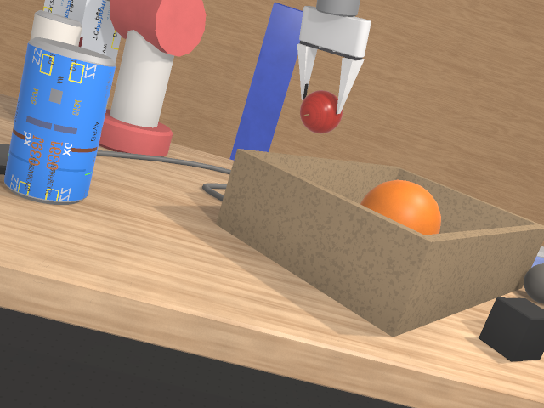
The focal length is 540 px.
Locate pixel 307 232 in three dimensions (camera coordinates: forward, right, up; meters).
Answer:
(0.434, 0.029, -0.023)

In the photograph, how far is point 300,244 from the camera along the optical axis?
0.439 meters

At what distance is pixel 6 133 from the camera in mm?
587

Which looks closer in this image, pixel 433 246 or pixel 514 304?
pixel 433 246

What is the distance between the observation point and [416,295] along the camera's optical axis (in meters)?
0.384

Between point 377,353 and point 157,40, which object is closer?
point 377,353

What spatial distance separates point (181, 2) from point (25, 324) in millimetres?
1084

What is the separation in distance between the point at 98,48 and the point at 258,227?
1.252 ft

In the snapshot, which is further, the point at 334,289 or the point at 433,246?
the point at 334,289

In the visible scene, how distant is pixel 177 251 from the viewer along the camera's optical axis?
0.417 meters

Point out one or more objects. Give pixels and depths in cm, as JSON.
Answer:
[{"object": "can", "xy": [58, 121], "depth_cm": 40.8}, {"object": "block", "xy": [515, 329], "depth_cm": 40.3}]

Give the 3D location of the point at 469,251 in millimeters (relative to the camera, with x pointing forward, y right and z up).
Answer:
(429, 158, -38)

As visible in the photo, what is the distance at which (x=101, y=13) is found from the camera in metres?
0.678

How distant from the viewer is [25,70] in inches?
16.09

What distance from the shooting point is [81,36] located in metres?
0.665

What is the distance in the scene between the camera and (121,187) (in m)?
0.527

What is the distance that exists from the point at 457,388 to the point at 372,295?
8.3 cm

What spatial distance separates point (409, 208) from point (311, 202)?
0.111 m
